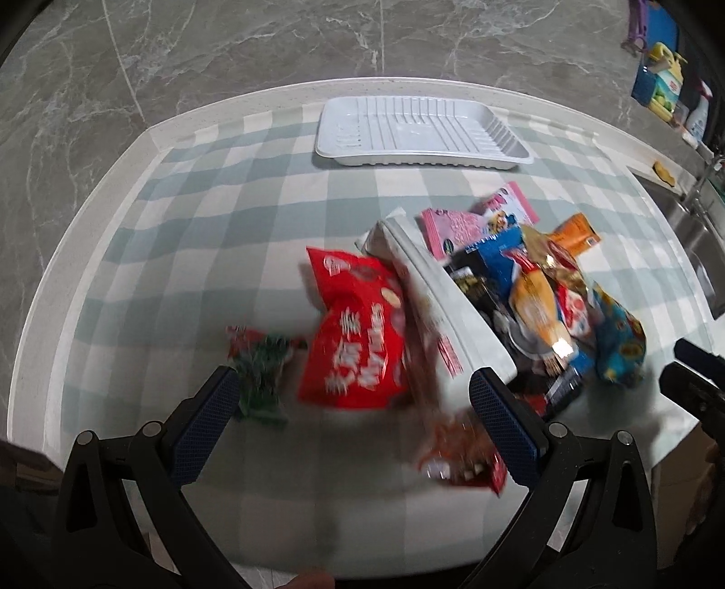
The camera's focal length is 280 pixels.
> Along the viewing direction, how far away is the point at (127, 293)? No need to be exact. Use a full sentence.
From the viewpoint of this photo, the point at (127, 293) is 0.26 metres away.
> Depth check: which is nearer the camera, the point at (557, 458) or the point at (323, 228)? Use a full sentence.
Between the point at (557, 458) and the point at (323, 228), the one more in the foreground is the point at (557, 458).
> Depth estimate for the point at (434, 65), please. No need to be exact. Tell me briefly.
The depth of the point at (434, 65) is 0.40 metres.
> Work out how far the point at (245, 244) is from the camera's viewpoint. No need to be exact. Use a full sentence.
In this image, the depth of the point at (245, 244) is roughly 0.30 metres.
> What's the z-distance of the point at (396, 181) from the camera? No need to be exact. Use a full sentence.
The z-distance from the camera to the point at (396, 181) is 0.36 metres.
